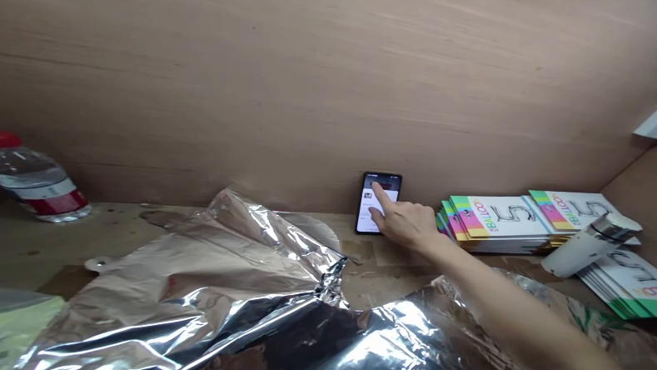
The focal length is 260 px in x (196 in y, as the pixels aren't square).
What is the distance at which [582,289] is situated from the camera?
38.9 centimetres

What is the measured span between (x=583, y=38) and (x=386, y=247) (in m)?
0.532

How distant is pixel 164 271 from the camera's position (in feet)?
1.361

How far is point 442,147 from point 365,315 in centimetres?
39.5

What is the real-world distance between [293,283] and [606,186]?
2.492 ft

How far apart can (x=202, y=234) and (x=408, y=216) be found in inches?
13.77

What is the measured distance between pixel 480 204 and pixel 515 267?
0.189 m

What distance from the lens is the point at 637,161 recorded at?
451mm

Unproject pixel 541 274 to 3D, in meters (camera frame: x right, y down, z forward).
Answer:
(0.433, 0.242, 0.430)

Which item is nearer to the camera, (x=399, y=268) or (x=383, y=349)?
(x=383, y=349)

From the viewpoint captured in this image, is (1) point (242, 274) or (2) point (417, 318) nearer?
(2) point (417, 318)

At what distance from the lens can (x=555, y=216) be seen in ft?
1.438

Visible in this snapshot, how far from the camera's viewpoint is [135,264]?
42.3 cm

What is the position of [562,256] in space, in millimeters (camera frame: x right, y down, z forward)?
(466, 188, 417)

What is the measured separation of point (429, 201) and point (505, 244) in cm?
20.0

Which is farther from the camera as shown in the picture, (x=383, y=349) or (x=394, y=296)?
(x=394, y=296)

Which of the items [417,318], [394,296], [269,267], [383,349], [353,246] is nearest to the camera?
[383,349]

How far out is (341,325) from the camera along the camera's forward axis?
330 millimetres

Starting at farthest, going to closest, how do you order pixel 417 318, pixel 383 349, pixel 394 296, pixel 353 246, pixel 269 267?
pixel 353 246 > pixel 269 267 > pixel 394 296 > pixel 417 318 > pixel 383 349

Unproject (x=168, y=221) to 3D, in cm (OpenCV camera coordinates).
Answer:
(-26.9, 8.8, 52.9)

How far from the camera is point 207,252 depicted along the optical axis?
17.91 inches

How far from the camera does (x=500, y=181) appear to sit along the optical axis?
1.768 ft

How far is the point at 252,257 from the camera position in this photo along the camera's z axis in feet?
1.459
